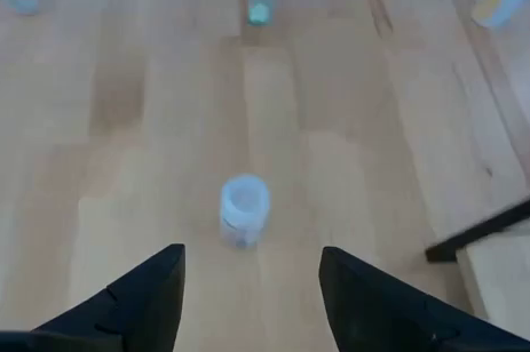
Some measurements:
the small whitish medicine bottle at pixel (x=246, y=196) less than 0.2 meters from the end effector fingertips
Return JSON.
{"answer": true}
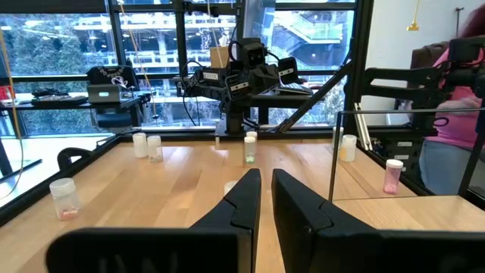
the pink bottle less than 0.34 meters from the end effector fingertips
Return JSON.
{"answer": false}
